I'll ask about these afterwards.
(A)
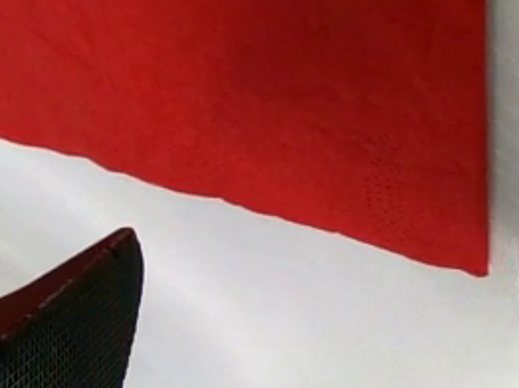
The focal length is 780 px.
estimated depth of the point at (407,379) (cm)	21.3
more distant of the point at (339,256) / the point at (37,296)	point at (339,256)
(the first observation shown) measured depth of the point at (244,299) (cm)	22.9
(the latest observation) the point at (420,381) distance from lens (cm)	21.0
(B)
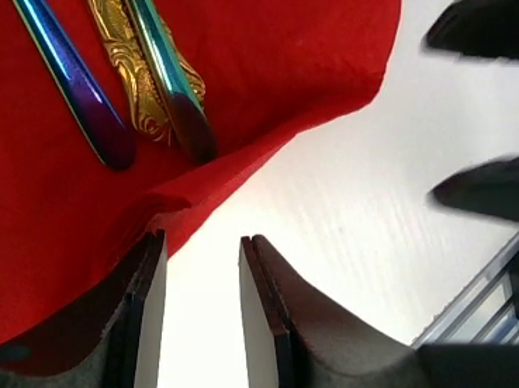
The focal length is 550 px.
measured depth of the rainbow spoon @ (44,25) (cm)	13.8
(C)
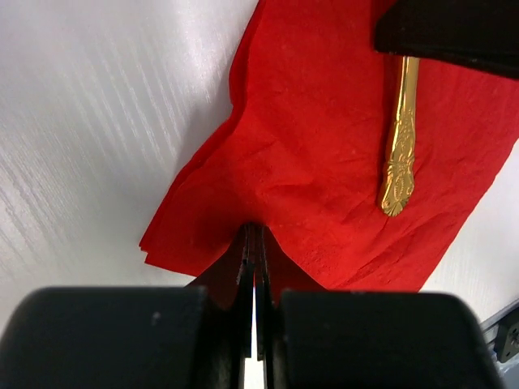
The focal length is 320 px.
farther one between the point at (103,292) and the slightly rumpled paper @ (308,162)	slightly rumpled paper @ (308,162)
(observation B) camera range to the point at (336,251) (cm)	24.1
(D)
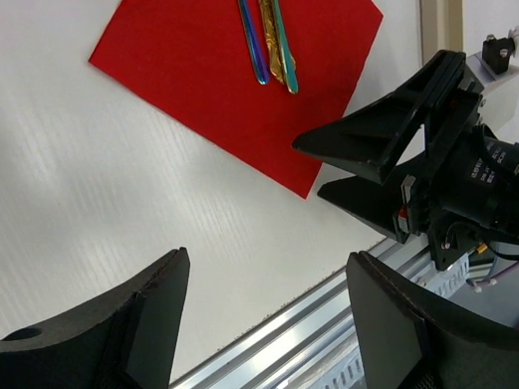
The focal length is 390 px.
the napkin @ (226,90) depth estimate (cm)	30.2
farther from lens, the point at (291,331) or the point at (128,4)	point at (291,331)
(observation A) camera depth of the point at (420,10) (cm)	12.3
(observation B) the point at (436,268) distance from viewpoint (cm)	29.5
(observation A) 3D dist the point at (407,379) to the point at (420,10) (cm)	12.2
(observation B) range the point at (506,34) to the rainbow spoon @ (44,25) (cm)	10.7
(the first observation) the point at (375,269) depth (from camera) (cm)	18.4
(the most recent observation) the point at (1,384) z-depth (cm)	4.9
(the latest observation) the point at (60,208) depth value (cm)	24.9
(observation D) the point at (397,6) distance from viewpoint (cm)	39.4
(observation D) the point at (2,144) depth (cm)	23.0
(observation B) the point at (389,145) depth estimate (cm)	24.0
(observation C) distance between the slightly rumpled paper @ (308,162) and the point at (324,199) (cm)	2.2
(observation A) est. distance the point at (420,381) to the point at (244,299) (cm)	5.6
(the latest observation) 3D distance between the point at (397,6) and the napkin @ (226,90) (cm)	21.8
